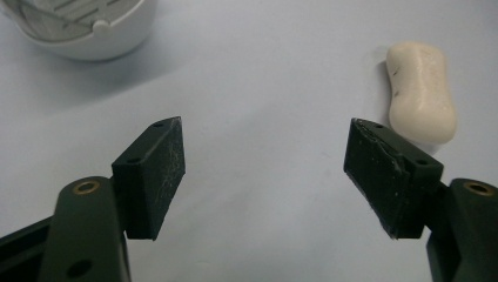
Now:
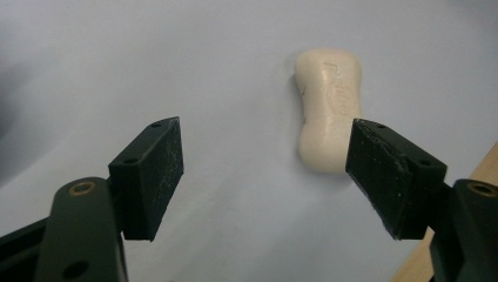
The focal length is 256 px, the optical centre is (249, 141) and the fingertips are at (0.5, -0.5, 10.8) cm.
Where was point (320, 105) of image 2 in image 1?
[415, 80]
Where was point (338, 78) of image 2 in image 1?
[431, 63]
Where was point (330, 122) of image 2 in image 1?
[425, 94]
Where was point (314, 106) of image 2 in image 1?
[409, 81]
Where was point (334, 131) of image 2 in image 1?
[428, 101]
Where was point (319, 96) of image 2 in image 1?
[415, 73]
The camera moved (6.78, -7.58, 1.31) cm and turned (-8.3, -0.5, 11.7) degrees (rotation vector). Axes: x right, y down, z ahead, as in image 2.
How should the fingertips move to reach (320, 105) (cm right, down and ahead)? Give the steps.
In image 1: (415, 80)
Lens distortion: small
Without the rotation = (415, 80) rotated by (8.3, 0.5, -11.7) degrees = (407, 3)
Disparity in y = 3 - 105 = -102 px
Pixels from centre = 3 - 141 = -138 px
Depth = (focal length * move down - pixels from centre * move ahead) / disparity = (256 * (-7.58) - (-138) * 1.31) / (-102) = (-1940.48 - (-180.78)) / (-102) = -1759.7 / (-102) = 17.3 cm
Right of the camera = (x - centre x) * depth / focal length = (320 - 249) * 17.3 / 256 = 4.8 cm
Down from the camera = (y - centre y) * depth / focal length = (105 - 141) * 17.3 / 256 = -2.4 cm
Offset = (right, down, depth) - fingertips = (4.8, -2.4, 17.3) - (0.5, -0.5, 10.8) = (4.3, -1.9, 6.5) cm
Would the fingertips close on that exact spot? no
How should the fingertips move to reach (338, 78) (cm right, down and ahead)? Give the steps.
In image 1: (431, 63)
Lens distortion: small
Without the rotation = (431, 63) rotated by (8.3, 0.5, -11.7) degrees = (422, -19)
Disparity in y = -19 - 78 = -97 px
Pixels from centre = -19 - 141 = -160 px
Depth = (focal length * move down - pixels from centre * move ahead) / disparity = (256 * (-7.58) - (-160) * 1.31) / (-97) = (-1940.48 - (-209.6)) / (-97) = -1730.88 / (-97) = 17.8 cm
Right of the camera = (x - centre x) * depth / focal length = (338 - 249) * 17.8 / 256 = 6.2 cm
Down from the camera = (y - centre y) * depth / focal length = (78 - 141) * 17.8 / 256 = -4.4 cm
Offset = (right, down, depth) - fingertips = (6.2, -4.4, 17.8) - (0.5, -0.5, 10.8) = (5.7, -3.9, 7.0) cm
Would the fingertips close on that exact spot? no
